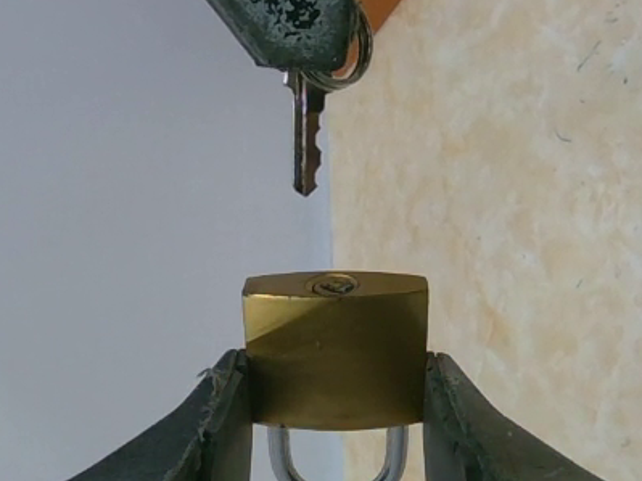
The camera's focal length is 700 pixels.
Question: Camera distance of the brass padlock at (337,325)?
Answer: 133 mm

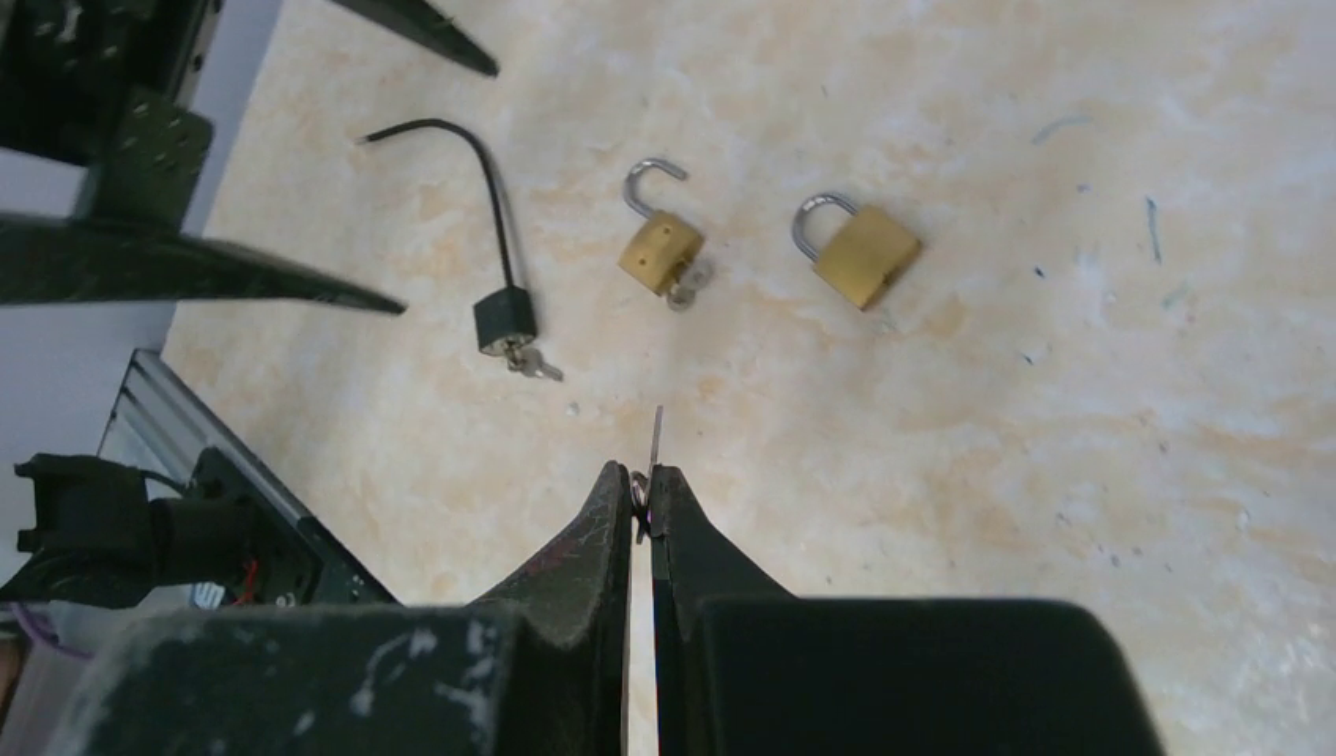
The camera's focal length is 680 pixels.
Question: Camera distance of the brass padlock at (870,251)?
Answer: 288 mm

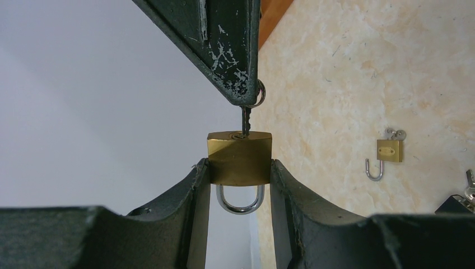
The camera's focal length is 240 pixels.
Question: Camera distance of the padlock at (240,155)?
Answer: 134 mm

